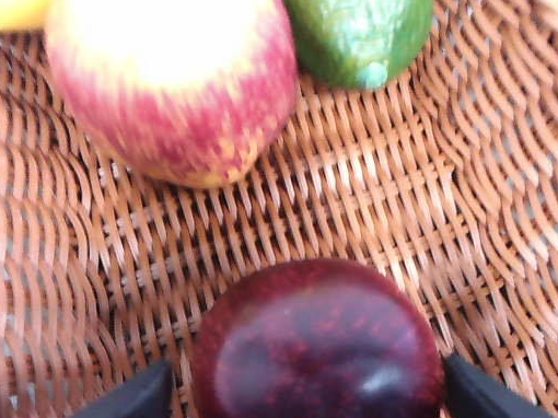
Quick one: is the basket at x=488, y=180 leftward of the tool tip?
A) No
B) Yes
A
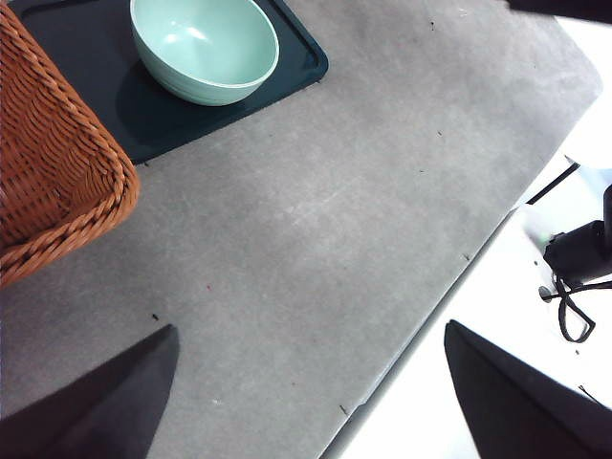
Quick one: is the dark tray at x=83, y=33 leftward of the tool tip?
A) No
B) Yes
B
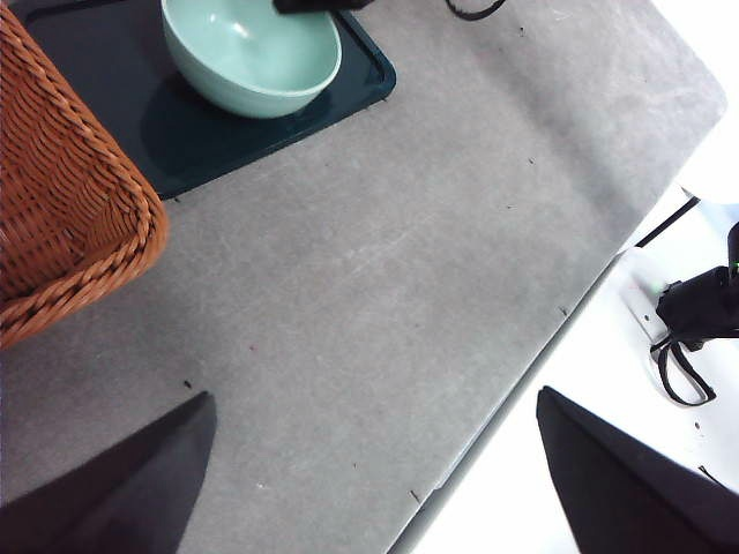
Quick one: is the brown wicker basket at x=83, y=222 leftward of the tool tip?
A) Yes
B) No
A
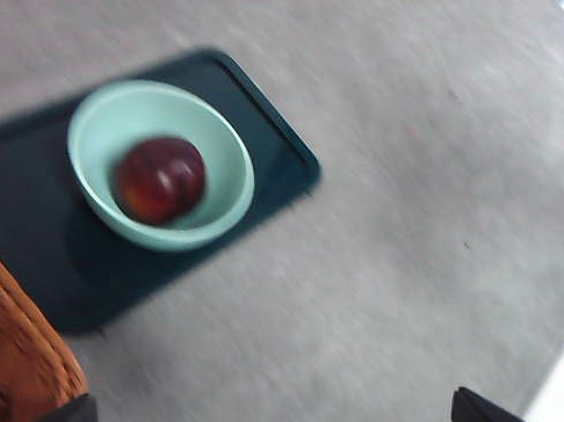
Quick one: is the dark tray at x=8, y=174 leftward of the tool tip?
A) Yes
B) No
A
